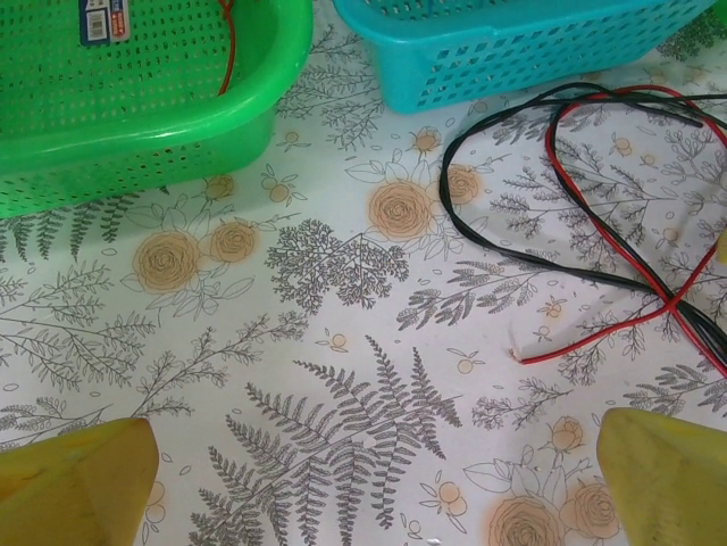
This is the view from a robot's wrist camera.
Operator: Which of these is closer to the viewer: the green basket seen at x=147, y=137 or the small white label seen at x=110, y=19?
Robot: The nearer one is the green basket.
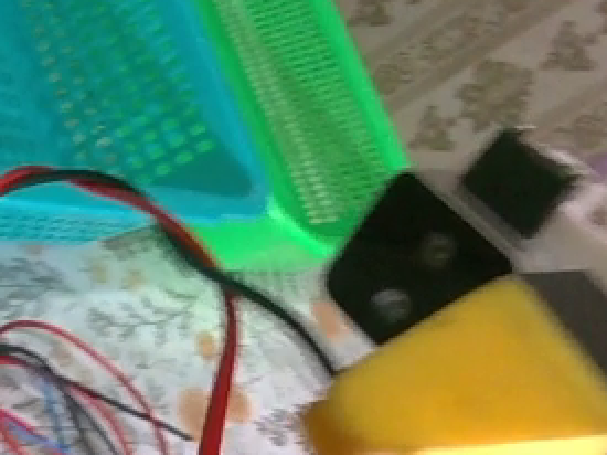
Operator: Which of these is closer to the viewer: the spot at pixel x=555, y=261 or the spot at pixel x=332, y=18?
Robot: The nearer one is the spot at pixel x=555, y=261.
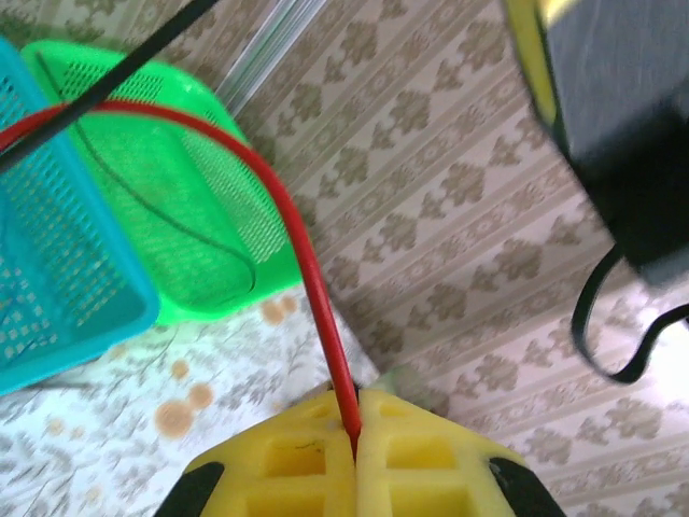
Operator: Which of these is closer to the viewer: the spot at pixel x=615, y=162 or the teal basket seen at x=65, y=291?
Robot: The nearer one is the spot at pixel x=615, y=162.
